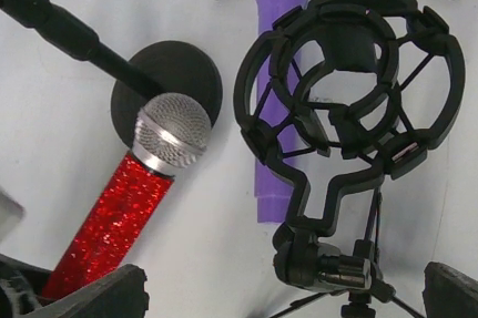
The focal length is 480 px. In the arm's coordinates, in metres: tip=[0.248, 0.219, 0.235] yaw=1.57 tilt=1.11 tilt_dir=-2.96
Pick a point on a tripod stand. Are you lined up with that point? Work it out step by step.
Tripod stand: at (358, 311)
Spot straight below the gripper: (308, 279)
Error right in the picture ~ -0.012 m (measured parallel to the ground, though from here the point appears right of the landing spot)
Error up in the picture ~ -0.011 m
Picture right, in the arm's axes = (cos(yaw), sin(yaw)) = (cos(1.57), sin(1.57)) = (0.001, 1.000)
Picture up, in the arm's axes = (-sin(yaw), cos(yaw)) = (-1.000, 0.001)
Move = error right * picture right + error up * picture up = -0.012 * (0.001, 1.000) + (-0.011) * (-1.000, 0.001) = (0.011, -0.012) m
New position = tip + move = (0.248, 0.219) + (0.011, -0.012) = (0.259, 0.207) m
Length of the move = sqrt(0.011**2 + (-0.012)**2) = 0.016 m
Lined up (within 0.02 m)? 0.016 < 0.02, so yes
